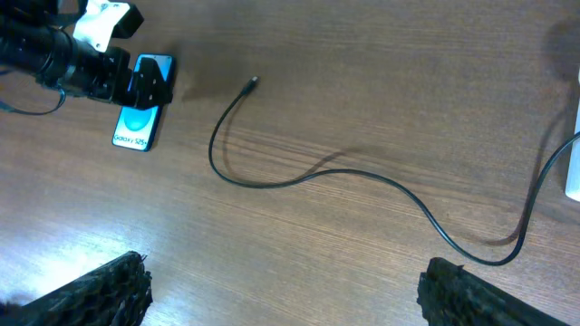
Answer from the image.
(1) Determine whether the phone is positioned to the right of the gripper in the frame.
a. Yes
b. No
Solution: b.
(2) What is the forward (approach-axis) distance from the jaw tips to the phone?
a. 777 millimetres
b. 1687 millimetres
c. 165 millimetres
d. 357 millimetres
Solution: d.
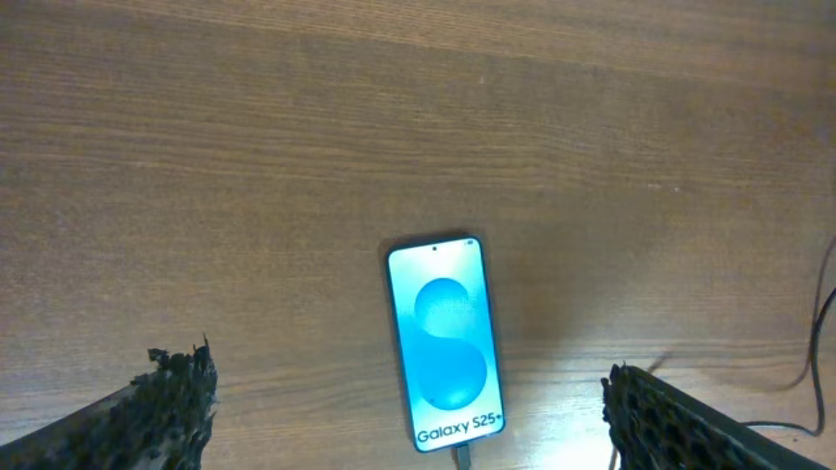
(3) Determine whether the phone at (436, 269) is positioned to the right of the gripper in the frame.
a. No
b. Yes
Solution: b.
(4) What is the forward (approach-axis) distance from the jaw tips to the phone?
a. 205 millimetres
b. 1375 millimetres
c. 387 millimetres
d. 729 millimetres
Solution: a.
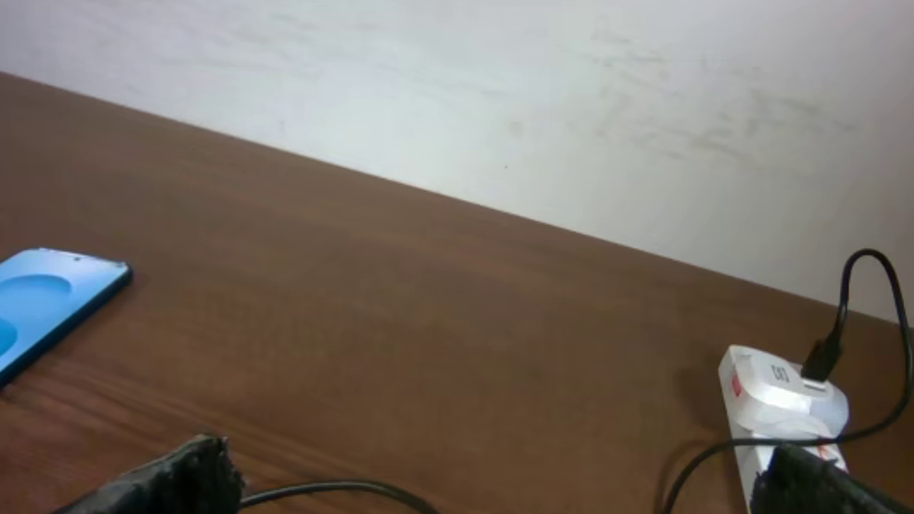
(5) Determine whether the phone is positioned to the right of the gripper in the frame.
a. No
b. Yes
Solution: a.
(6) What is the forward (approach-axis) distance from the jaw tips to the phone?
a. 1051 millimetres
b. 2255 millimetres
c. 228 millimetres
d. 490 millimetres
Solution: c.
